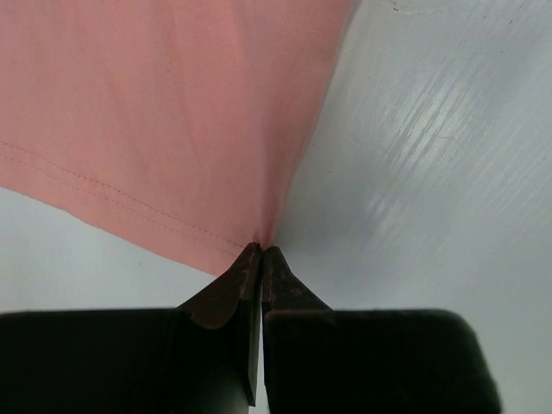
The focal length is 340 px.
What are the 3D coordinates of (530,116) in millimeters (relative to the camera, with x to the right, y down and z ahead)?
(84, -32, 111)

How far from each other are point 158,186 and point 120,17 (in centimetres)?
6.5

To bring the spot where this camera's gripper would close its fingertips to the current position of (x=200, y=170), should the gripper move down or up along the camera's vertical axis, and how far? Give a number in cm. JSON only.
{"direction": "up", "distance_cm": 3.4}

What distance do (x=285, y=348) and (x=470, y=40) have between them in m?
0.115

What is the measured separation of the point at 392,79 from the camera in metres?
0.113

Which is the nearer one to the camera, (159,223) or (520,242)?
(520,242)

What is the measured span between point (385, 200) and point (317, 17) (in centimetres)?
7.0

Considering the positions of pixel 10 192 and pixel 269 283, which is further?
pixel 10 192

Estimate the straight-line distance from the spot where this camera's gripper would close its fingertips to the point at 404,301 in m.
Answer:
0.069

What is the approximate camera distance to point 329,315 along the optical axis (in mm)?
34

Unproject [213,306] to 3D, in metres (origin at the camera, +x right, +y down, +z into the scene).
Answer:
(-0.015, 0.022, 0.080)

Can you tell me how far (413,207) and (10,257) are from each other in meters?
0.211

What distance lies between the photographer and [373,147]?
12.5 cm

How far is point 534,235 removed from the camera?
0.130 m

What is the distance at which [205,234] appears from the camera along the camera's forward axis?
0.156m

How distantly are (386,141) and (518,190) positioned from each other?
5.2 centimetres

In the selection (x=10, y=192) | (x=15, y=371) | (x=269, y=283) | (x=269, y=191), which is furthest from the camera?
(x=10, y=192)

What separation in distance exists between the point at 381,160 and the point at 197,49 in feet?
0.256

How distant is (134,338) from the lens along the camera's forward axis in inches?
1.28

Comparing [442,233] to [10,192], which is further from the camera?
[10,192]

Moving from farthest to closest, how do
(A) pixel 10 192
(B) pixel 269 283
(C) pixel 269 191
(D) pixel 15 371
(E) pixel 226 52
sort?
(A) pixel 10 192, (C) pixel 269 191, (E) pixel 226 52, (B) pixel 269 283, (D) pixel 15 371

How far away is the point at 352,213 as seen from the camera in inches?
5.46

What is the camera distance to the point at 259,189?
5.53 inches

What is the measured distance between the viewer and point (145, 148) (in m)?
0.141

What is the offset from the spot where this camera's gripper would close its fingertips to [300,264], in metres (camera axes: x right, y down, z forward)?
(0.016, 0.008, 0.006)

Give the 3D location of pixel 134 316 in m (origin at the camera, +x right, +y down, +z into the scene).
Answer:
(-0.015, 0.011, 0.034)

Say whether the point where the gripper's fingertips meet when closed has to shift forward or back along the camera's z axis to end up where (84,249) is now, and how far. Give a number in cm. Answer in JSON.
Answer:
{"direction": "forward", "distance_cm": 2.4}
